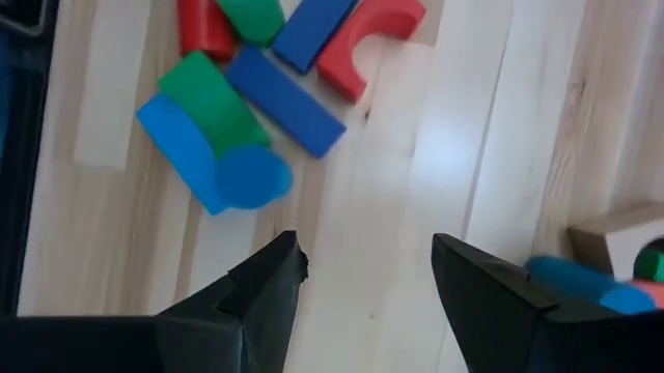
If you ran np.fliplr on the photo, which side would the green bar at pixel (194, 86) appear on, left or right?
right

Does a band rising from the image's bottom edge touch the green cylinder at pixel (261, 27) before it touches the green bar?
no

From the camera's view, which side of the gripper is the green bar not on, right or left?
right

